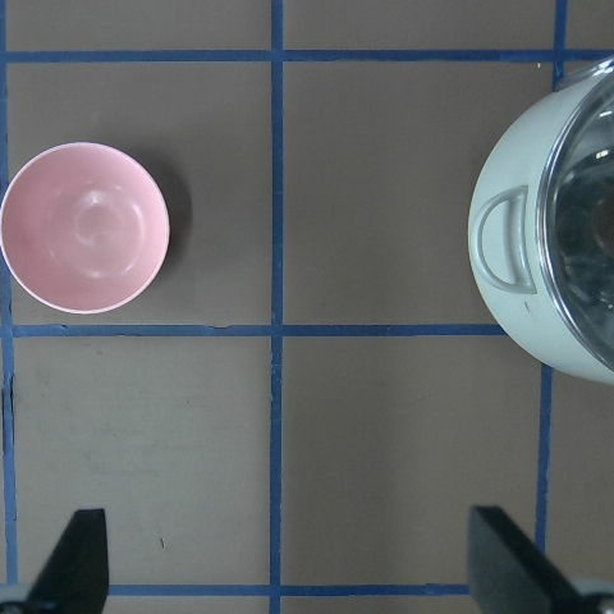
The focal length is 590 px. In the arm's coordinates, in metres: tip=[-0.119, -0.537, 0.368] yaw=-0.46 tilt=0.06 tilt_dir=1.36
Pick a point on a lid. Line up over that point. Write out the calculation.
Lid: pixel (590, 218)
Going straight down, the gripper lands at: (257, 354)
Offset right in the image: about 0.267 m
Offset up in the image: about 0.114 m
Image right, in the arm's axes = (cos(yaw), sin(yaw)) = (cos(-0.46), sin(-0.46)) = (0.896, -0.444)
Image up, in the arm's axes = (-sin(yaw), cos(yaw)) = (0.444, 0.896)
Move = offset right * image right + offset up * image up = 0.267 * (0.896, -0.444) + 0.114 * (0.444, 0.896) = (0.290, -0.016) m
Goal = tip + move = (-0.119, -0.537) + (0.290, -0.016) = (0.171, -0.553) m
Length of the move = sqrt(0.290^2 + (-0.016)^2) = 0.290 m
Lined up before the move (within 0.02 m)? 0.290 >= 0.02, so no
